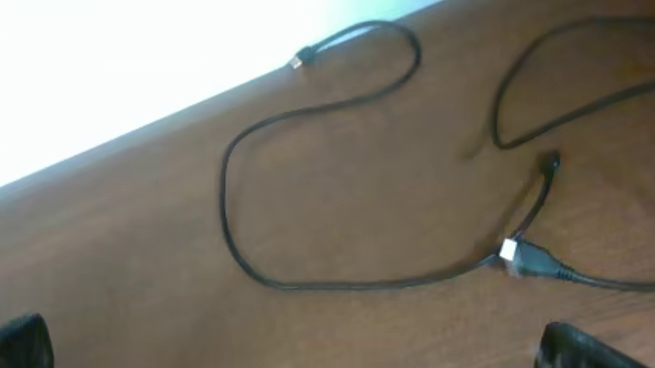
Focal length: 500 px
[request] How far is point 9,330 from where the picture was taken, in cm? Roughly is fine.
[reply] 8
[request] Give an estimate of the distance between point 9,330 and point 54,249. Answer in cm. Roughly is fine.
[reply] 48
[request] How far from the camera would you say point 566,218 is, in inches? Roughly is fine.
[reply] 16
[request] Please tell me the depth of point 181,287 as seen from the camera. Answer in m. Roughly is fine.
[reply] 0.44
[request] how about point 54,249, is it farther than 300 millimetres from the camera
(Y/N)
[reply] Y
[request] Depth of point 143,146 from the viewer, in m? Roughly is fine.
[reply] 0.57
